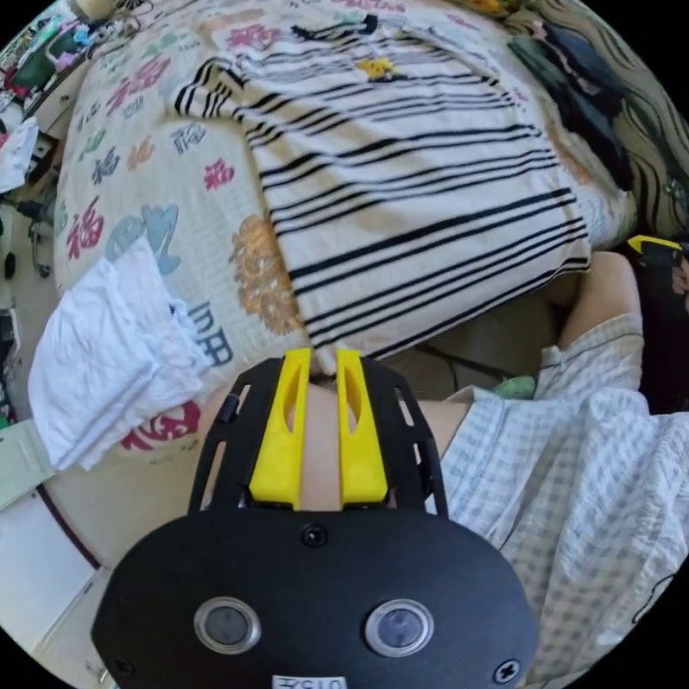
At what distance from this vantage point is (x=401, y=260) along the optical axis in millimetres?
343

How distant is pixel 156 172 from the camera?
299mm

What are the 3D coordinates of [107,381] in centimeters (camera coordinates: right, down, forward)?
(-28.7, 4.6, 20.4)

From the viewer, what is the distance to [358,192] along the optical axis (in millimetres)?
325

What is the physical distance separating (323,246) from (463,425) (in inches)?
12.10

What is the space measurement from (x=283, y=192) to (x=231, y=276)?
0.155 meters

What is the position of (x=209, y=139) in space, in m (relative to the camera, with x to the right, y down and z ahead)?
(-0.240, -0.380, 0.303)

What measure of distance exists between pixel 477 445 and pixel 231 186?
20.45 inches

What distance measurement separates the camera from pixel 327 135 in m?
0.312

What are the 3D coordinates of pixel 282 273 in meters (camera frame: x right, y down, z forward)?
(-0.091, -0.106, 0.343)

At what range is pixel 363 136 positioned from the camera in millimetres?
309

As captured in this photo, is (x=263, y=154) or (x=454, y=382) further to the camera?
(x=454, y=382)

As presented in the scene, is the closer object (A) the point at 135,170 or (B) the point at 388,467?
(B) the point at 388,467

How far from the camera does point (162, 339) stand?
0.928 feet

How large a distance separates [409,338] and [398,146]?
0.321 m

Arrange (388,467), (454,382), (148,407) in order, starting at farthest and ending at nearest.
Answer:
(454,382), (148,407), (388,467)

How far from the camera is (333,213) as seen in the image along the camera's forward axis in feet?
1.085

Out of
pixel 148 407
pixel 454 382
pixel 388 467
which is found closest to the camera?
pixel 388 467

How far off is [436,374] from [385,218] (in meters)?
0.747

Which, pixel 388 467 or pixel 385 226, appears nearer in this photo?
pixel 388 467

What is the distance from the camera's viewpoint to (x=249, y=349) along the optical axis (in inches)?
13.88

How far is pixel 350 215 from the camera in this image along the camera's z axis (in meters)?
0.331

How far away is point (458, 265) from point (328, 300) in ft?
0.700
